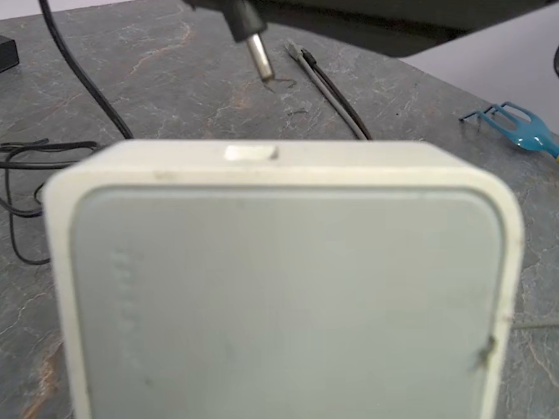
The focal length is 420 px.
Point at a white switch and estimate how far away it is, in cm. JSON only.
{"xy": [275, 349], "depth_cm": 6.3}
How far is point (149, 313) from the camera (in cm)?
6.1
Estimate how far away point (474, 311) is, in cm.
6.2
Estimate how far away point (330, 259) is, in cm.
6.0
